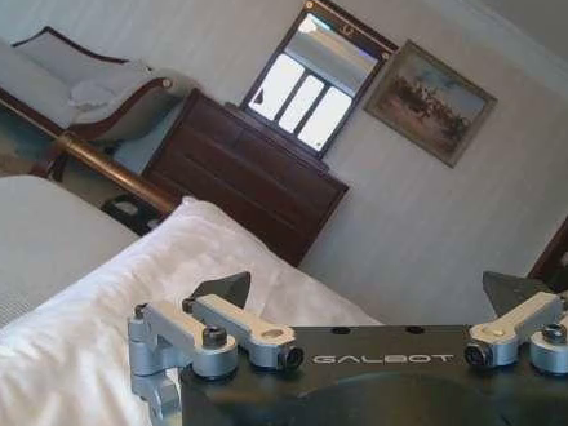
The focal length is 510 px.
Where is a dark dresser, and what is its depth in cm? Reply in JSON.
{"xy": [218, 158], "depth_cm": 316.6}
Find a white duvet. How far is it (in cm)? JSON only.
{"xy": [41, 396], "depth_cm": 58.2}
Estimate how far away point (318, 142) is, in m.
3.63
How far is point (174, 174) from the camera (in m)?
3.16
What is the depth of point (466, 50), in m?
3.67
